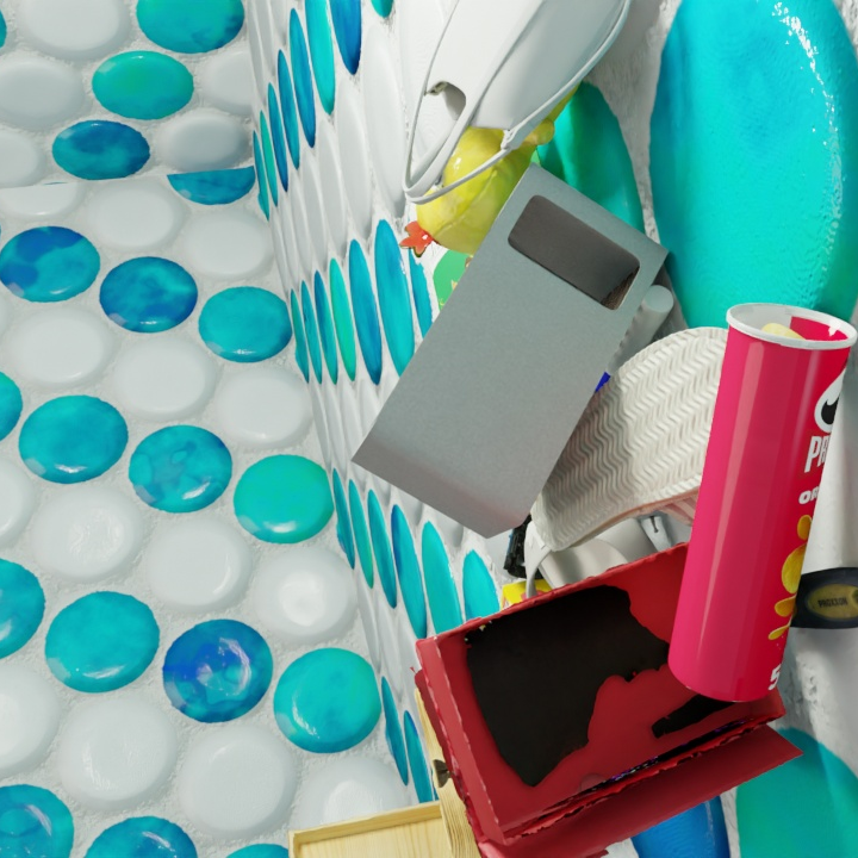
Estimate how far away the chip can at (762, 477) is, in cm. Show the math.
Edge pixels: (794, 307), (717, 700)
Physical size across the view ≈ 22.8 cm
Size in pixels = √((794 − 717)² + (700 − 307)²) = 400 px
Focal length ≈ 1090 px
Depth = focal length × physical size / size in pixels = 1090 × 22.8 / 400 = 62.1 cm
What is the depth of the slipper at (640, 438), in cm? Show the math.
Edge pixels: (723, 329), (547, 547)
Physical size across the view ≈ 19.6 cm
Size in pixels = √((723 − 547)² + (547 − 329)²) = 280 px
Depth = focal length × physical size / size in pixels = 1090 × 19.6 / 280 = 76.3 cm
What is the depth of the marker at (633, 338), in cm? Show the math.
Edge pixels: (653, 284), (598, 389)
Physical size across the view ≈ 9.1 cm
Size in pixels = √((653 − 598)² + (389 − 284)²) = 119 px
Depth = focal length × physical size / size in pixels = 1090 × 9.1 / 119 = 83.4 cm
